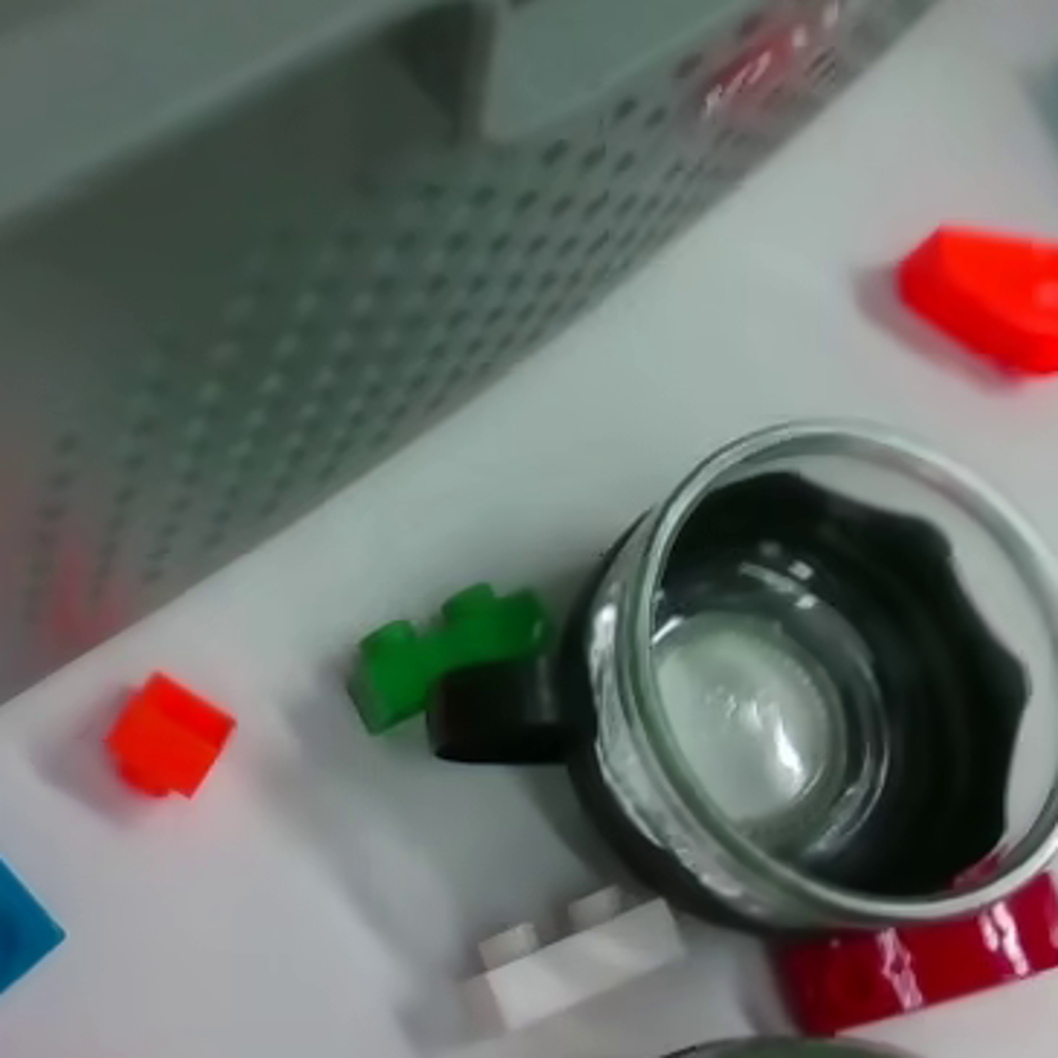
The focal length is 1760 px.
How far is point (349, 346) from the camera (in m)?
0.201
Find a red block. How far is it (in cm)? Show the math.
Pixel: (1018, 300)
Opposite edges: (992, 357), (1008, 236)
Span in the image = sqrt((1008 - 992)^2 + (357 - 236)^2) = 122 px
Actual span ≈ 2.3 cm
Distance from the camera = focal length * actual span / span in the image = 1760 * 2.3 / 122 = 33.2 cm
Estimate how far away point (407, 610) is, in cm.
29.5
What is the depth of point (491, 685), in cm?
27.2
